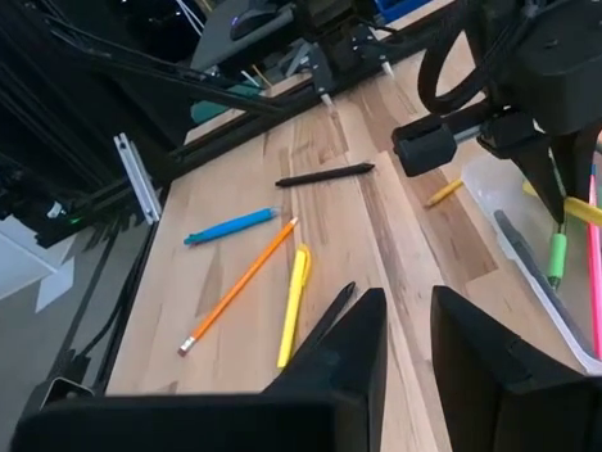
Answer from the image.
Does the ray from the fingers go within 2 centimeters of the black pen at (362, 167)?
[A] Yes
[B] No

B

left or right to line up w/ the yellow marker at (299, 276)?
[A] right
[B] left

B

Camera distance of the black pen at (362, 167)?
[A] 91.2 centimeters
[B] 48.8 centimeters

B

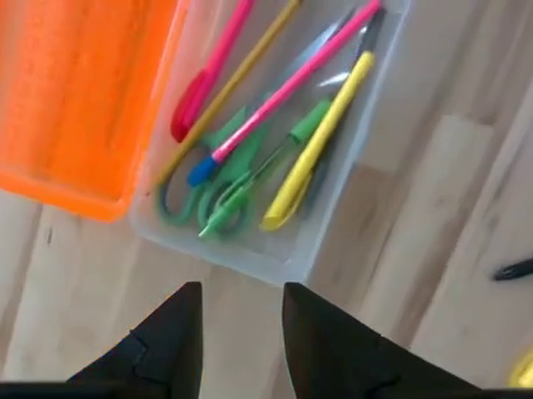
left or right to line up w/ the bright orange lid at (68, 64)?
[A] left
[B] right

A

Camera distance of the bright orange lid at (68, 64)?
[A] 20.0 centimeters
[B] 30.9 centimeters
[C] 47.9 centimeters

B

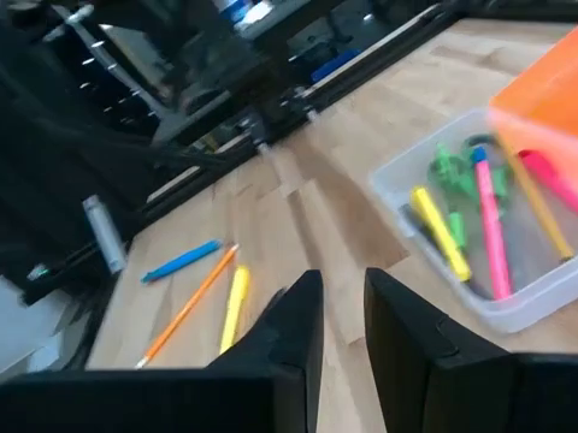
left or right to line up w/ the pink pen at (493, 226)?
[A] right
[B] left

A

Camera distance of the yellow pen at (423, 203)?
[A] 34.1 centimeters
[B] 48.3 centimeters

A

